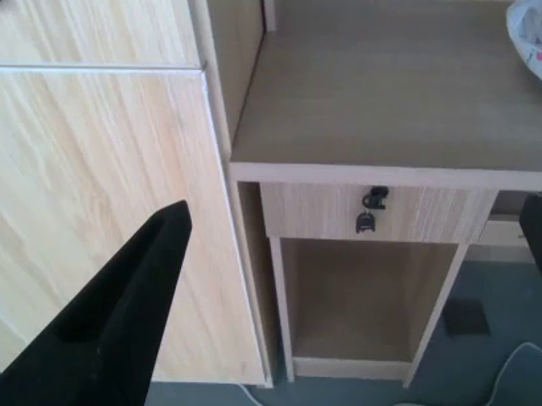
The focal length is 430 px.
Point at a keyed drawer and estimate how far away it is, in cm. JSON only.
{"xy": [311, 210], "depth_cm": 55.7}
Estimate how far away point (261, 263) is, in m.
0.707
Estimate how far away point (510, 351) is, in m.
1.066
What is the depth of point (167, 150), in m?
0.474
